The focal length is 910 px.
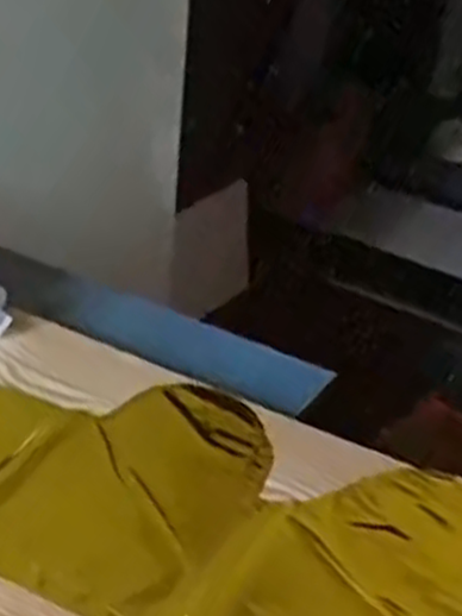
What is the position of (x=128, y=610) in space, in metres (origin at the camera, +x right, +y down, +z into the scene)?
(-0.051, 0.150, 0.430)

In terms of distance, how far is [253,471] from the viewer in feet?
1.76

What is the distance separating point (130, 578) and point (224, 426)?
14.5cm

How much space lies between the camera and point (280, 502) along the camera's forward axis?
50.8 cm

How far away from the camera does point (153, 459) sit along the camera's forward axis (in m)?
0.53

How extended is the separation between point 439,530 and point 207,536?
0.13m

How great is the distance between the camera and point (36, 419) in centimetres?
56.1

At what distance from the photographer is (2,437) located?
1.776 ft

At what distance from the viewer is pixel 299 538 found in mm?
478

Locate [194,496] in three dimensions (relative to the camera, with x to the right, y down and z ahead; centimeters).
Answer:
(-2.0, 10.8, 50.9)

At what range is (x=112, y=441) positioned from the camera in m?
0.54

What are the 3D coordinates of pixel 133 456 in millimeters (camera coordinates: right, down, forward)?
(-58, 89, 535)

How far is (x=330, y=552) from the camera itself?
1.547 feet

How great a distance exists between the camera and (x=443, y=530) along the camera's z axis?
489 millimetres

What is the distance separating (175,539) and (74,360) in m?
0.18
